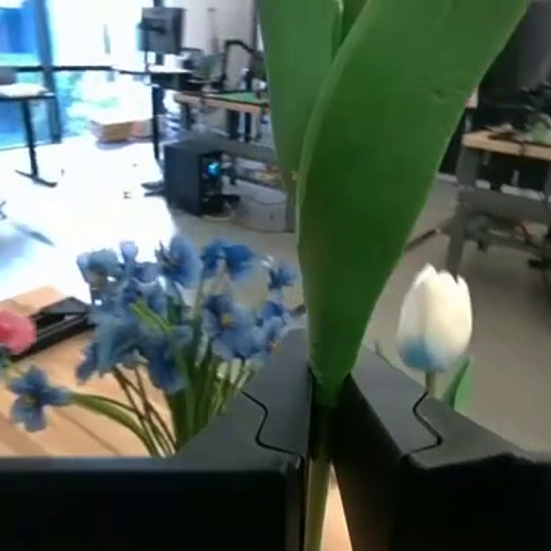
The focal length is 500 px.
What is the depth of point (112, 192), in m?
4.06
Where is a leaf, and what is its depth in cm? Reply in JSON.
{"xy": [423, 45], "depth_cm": 6.9}
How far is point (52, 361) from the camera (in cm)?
68.6
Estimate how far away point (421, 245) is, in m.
3.43
